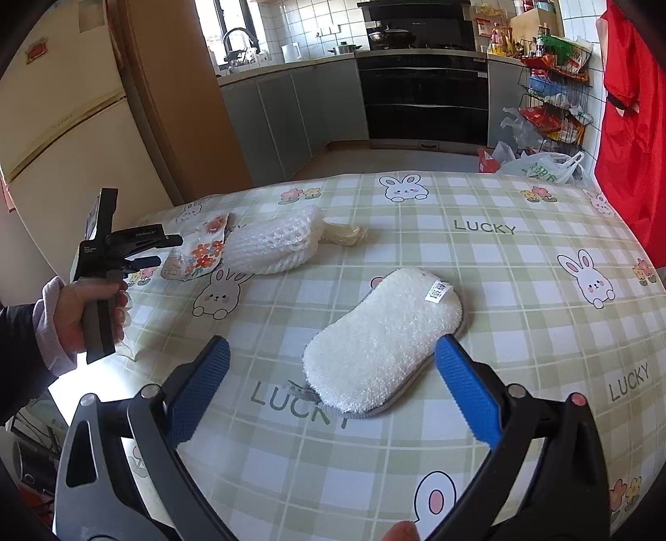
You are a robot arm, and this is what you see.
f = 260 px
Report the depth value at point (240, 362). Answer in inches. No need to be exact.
9 inches
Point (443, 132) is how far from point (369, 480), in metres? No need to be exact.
1.99 metres
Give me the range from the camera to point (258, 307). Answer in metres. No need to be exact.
0.27 metres
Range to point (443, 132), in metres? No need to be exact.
1.58 metres
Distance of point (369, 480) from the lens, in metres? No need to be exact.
0.14 metres
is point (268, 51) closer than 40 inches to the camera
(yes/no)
no
